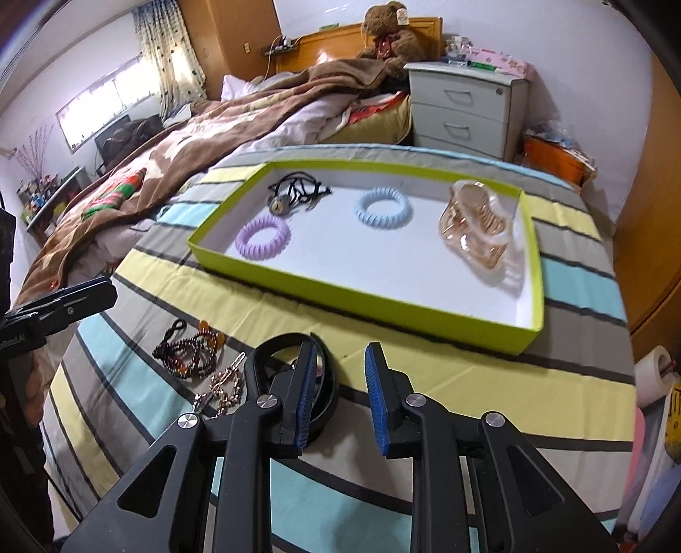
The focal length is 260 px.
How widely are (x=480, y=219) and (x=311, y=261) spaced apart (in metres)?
0.136

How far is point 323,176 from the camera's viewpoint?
0.272m

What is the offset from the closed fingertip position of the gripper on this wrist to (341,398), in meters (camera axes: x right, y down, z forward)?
(0.000, 0.029, 0.013)

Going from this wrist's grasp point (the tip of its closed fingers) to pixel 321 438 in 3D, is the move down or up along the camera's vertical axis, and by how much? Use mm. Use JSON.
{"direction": "down", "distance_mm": 49}

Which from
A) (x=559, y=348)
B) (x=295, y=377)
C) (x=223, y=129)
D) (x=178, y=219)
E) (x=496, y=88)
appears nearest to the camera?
(x=295, y=377)

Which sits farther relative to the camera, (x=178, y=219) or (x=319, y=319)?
(x=178, y=219)

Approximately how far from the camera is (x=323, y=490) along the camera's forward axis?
10.9cm

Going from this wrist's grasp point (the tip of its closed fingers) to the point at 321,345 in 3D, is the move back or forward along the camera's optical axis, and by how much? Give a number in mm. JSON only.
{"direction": "forward", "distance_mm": 29}

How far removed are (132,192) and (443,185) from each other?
2.995 feet

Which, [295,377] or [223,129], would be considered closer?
[295,377]

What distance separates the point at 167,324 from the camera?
0.647 ft

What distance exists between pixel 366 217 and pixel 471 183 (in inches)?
3.98

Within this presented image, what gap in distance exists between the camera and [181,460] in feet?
0.160

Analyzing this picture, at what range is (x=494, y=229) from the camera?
0.156 meters

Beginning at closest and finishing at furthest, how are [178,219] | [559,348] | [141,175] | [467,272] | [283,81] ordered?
[559,348]
[467,272]
[178,219]
[141,175]
[283,81]

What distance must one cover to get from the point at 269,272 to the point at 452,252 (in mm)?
140

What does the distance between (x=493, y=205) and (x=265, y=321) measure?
0.195 meters

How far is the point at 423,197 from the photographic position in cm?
24.0

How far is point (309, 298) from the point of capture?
180mm

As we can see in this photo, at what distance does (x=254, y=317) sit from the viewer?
0.187 meters

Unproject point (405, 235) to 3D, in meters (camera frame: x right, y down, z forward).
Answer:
(0.056, -0.042, 0.211)

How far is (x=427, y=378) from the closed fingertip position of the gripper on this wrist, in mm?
55

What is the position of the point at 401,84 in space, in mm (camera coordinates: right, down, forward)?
(259, -831, 823)

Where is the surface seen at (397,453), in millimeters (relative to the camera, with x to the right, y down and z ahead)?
(18, 50, 65)

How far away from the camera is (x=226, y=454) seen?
5.4cm

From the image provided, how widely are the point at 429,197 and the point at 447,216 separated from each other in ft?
0.168

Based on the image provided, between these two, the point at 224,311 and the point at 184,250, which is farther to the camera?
the point at 184,250
